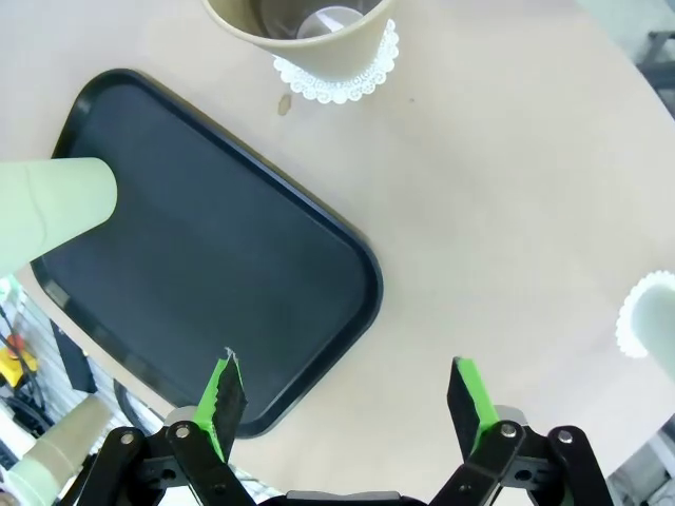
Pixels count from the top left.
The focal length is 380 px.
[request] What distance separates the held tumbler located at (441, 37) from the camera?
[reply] I'd need a view that shows the held tumbler, and this one doesn't.
[request] Find a tan cup and give the pixel.
[reply] (301, 25)
[request] Along the viewing direction, how far away is the spot at pixel (587, 485)?
[reply] The spot at pixel (587, 485) sits 6.6 centimetres from the camera.
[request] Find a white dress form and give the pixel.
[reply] I don't see any white dress form in this image.
